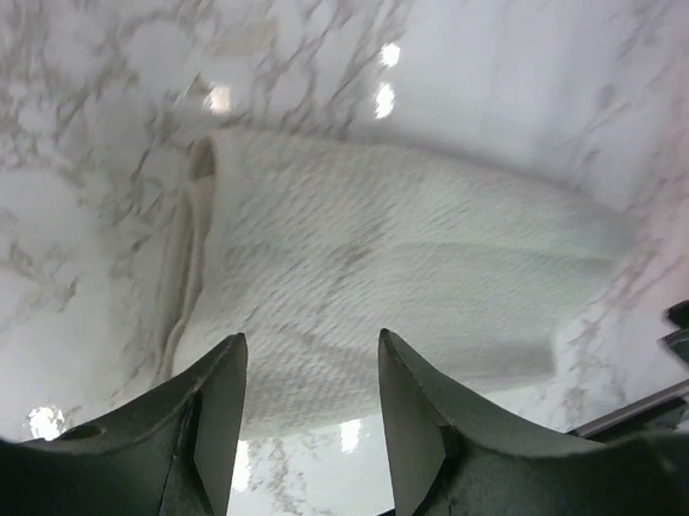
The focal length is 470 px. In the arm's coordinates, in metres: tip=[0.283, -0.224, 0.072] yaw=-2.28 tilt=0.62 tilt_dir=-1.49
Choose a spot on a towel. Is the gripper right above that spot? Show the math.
Towel: pixel (309, 244)
Going straight down, the gripper lands at: (272, 303)
Gap right in the picture ~ 0.014 m
Gap up in the picture ~ 0.022 m
Picture right, in the arm's axes = (cos(yaw), sin(yaw)) = (cos(-2.28), sin(-2.28)) = (-0.651, -0.759)
Picture up, in the arm's axes = (-sin(yaw), cos(yaw)) = (0.759, -0.651)
Move = gap right * picture right + gap up * picture up = 0.014 * (-0.651, -0.759) + 0.022 * (0.759, -0.651) = (0.008, -0.025) m
New position = tip + move = (0.283, -0.224) + (0.008, -0.025) = (0.291, -0.249) m
Distance to move = sqrt(0.008**2 + (-0.025)**2) = 0.026 m
Lined up (within 0.02 m)? 0.026 >= 0.02, so no
